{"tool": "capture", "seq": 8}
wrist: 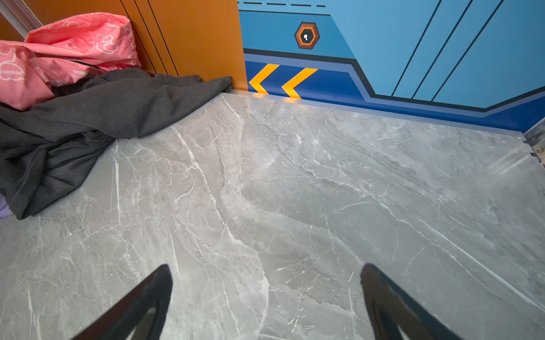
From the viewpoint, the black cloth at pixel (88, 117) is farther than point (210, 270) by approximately 70 mm.
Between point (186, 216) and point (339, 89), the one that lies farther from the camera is point (339, 89).
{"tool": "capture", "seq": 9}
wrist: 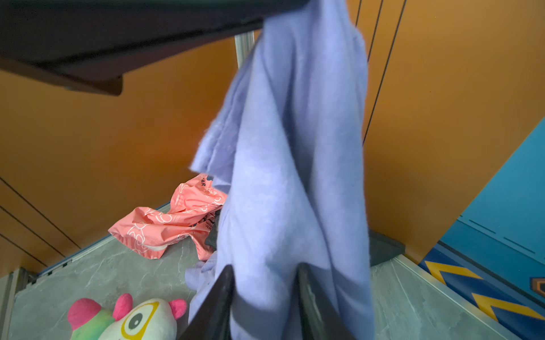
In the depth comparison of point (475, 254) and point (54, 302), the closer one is point (475, 254).
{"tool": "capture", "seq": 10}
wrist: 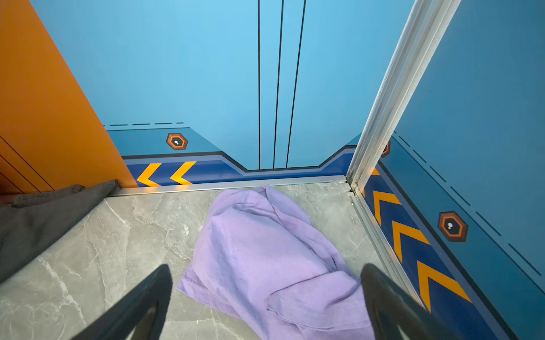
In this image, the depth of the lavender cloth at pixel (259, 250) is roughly 309 mm.
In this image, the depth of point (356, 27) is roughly 328 mm.
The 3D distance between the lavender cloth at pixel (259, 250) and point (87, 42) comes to 416 mm.
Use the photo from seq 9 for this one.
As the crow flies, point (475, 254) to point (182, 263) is 612 mm.
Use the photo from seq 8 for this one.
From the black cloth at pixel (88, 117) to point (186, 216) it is 228 mm.
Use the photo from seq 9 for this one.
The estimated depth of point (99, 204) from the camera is 528 mm.
